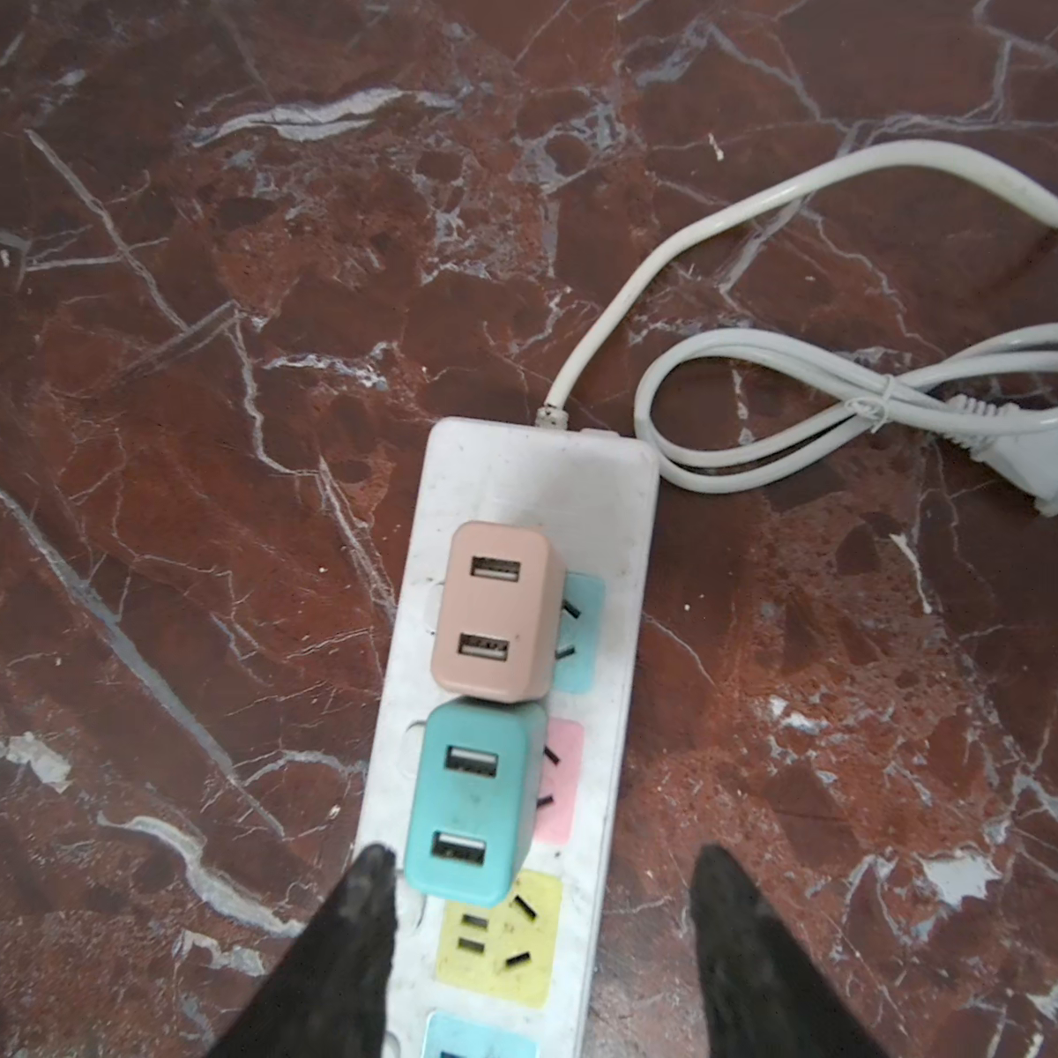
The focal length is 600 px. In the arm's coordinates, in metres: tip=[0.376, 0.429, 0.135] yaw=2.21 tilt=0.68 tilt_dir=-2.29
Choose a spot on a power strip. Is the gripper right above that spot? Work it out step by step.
Power strip: at (537, 468)
Where the gripper would land: (579, 771)
Offset right in the image ~ -0.012 m
Offset up in the image ~ 0.089 m
Image right, in the arm's axes = (cos(yaw), sin(yaw)) = (cos(2.21), sin(2.21)) = (-0.597, 0.803)
Image up, in the arm's axes = (-sin(yaw), cos(yaw)) = (-0.803, -0.597)
Move = offset right * image right + offset up * image up = -0.012 * (-0.597, 0.803) + 0.089 * (-0.803, -0.597) = (-0.064, -0.063) m
Target = tip + move = (0.376, 0.429) + (-0.064, -0.063) = (0.312, 0.366) m
Distance to move = sqrt((-0.064)**2 + (-0.063)**2) = 0.090 m
Lined up (within 0.02 m)? 0.090 >= 0.02, so no
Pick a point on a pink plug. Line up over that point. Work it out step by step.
Pink plug: at (495, 609)
Where the gripper would land: (579, 771)
Offset right in the image ~ -0.016 m
Offset up in the image ~ 0.043 m
Image right, in the arm's axes = (cos(yaw), sin(yaw)) = (cos(2.21), sin(2.21)) = (-0.597, 0.803)
Image up, in the arm's axes = (-sin(yaw), cos(yaw)) = (-0.803, -0.597)
Move = offset right * image right + offset up * image up = -0.016 * (-0.597, 0.803) + 0.043 * (-0.803, -0.597) = (-0.025, -0.039) m
Target = tip + move = (0.376, 0.429) + (-0.025, -0.039) = (0.351, 0.390) m
Distance to move = sqrt((-0.025)**2 + (-0.039)**2) = 0.046 m
Lined up already (within 0.02 m)? 0.046 >= 0.02, so no
